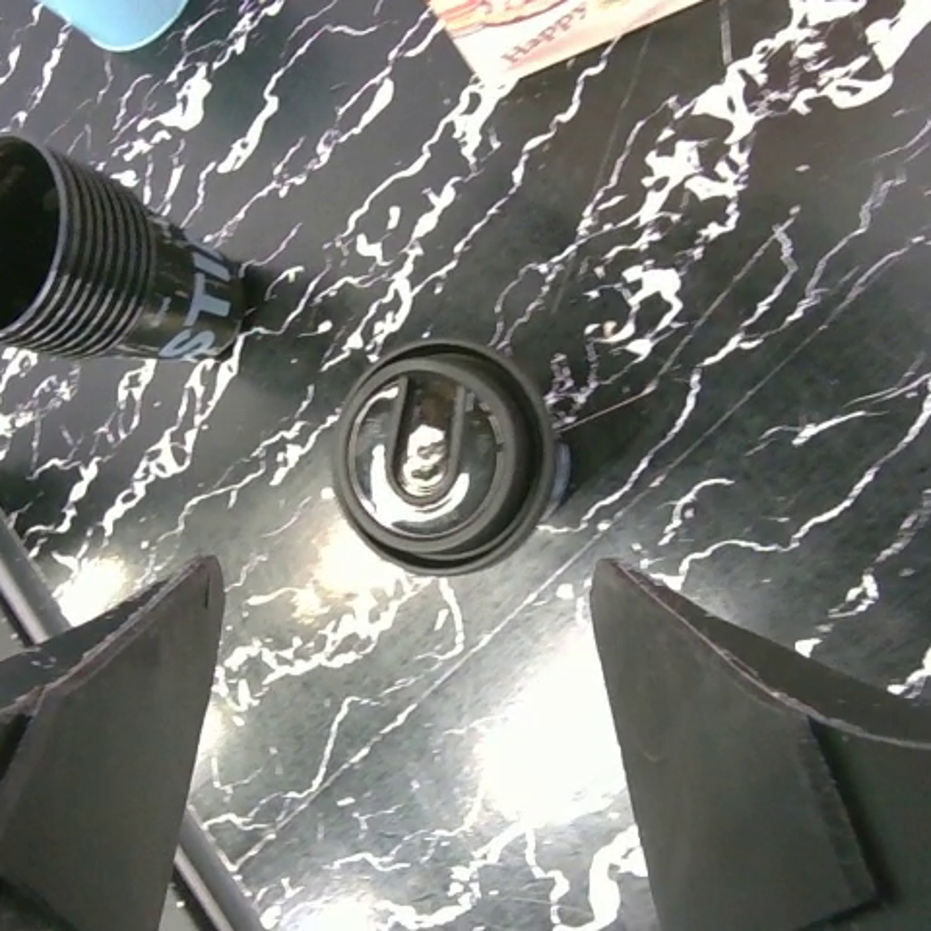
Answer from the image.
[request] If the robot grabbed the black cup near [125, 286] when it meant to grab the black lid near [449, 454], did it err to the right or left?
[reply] Left.
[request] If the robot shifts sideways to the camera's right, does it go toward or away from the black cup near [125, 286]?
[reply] Away from.
